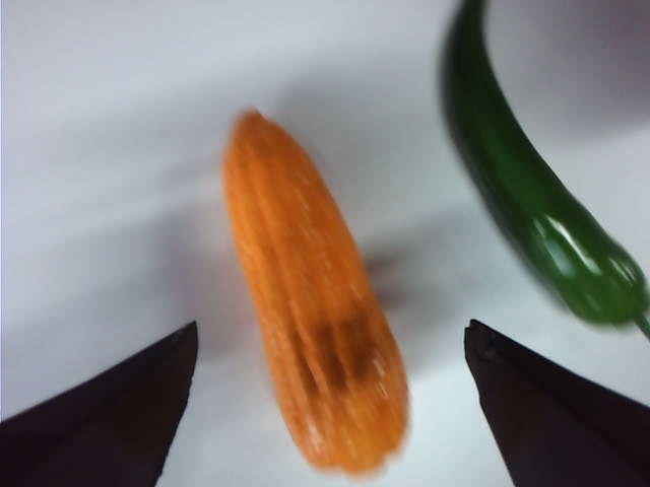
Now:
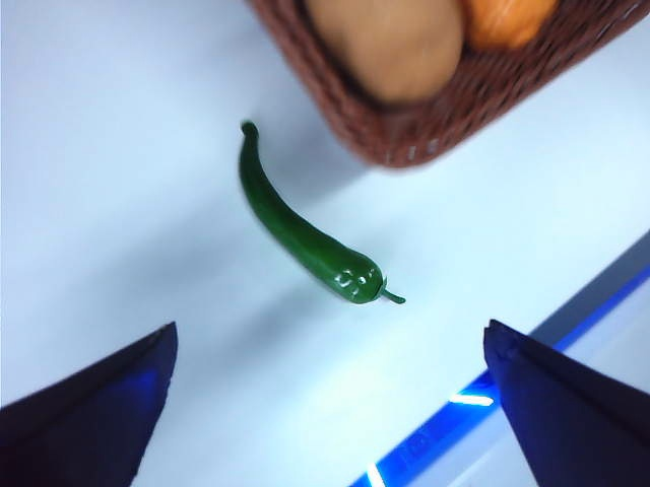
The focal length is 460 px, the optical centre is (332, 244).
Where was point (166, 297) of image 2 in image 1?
hidden
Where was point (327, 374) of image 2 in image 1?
hidden
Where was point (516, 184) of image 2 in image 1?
out of view
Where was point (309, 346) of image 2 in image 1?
hidden
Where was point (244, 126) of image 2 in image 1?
out of view
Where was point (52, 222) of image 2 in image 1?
[149, 69]
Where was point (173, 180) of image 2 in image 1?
[336, 50]
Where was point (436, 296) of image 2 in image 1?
out of view
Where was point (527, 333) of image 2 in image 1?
out of view
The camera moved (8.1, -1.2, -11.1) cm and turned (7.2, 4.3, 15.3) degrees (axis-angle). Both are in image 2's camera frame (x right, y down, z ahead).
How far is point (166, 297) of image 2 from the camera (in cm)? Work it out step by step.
Same point in image 1: hidden, so can't triangulate
Depth by eye: about 31.7 cm
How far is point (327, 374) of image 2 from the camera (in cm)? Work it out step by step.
Same point in image 1: hidden, so can't triangulate
Depth by eye: about 31.6 cm
